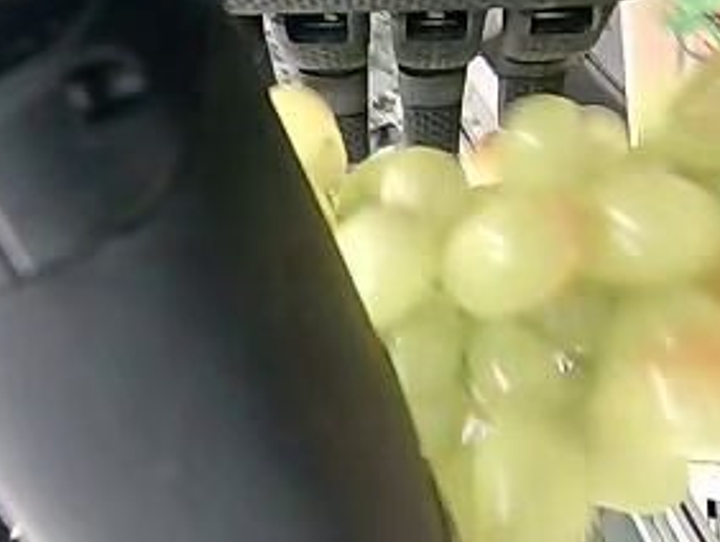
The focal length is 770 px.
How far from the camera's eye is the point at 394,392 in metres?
0.072

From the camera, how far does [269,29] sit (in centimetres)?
11.1

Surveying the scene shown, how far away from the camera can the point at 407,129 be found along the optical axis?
0.493 feet

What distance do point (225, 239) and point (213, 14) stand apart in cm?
1.7

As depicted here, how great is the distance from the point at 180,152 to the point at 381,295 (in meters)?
0.064

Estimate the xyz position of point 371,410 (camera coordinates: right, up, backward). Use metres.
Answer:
(0.001, -0.012, -0.067)

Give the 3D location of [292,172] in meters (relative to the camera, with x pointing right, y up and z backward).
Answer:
(-0.006, 0.008, -0.062)

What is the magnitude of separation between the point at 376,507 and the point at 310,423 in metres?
0.011

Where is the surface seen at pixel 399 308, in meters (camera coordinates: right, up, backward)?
(0.006, -0.005, -0.113)

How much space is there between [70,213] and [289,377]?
2.1 centimetres

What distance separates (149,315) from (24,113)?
0.016m

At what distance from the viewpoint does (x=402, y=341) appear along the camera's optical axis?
0.113 meters

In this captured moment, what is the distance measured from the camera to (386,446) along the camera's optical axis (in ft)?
0.224

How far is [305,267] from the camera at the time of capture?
0.061m

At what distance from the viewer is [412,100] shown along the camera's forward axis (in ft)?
0.458

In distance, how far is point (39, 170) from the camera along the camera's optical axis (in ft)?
0.159

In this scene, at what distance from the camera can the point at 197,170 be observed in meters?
0.053

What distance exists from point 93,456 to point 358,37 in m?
0.082
